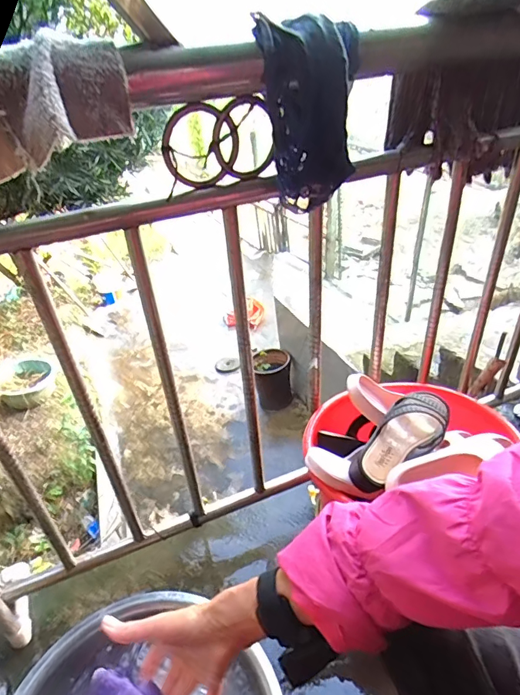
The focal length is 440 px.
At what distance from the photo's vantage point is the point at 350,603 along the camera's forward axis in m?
0.345

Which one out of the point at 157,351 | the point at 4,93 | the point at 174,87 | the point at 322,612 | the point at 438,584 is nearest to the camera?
the point at 438,584

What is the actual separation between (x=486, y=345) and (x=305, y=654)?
5.263ft

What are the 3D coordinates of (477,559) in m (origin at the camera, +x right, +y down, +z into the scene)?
(0.145, 0.141, 0.289)

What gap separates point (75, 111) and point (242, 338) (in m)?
0.383

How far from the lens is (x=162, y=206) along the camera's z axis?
1.793ft

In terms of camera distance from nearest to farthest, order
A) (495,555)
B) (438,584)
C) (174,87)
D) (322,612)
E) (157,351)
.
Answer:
(495,555) → (438,584) → (322,612) → (174,87) → (157,351)

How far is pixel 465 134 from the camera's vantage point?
670 mm

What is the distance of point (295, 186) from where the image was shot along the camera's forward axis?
572mm

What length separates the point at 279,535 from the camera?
3.248 ft

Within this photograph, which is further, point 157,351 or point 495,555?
point 157,351

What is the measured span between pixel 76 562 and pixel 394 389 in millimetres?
700

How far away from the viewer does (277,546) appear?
962mm

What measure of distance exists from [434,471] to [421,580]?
34.6cm

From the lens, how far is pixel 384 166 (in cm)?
64.5

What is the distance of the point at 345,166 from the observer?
0.584m

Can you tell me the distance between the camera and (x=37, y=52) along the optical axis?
0.411 m

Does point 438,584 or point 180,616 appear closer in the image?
point 438,584

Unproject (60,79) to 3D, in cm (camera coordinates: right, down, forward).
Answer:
(-18.7, -25.0, 42.2)

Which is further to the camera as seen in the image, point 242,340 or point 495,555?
point 242,340

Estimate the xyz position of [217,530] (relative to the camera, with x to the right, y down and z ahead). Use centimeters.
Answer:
(-9.9, 42.5, 100.1)

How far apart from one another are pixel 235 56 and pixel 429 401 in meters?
0.586

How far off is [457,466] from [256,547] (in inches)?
20.53
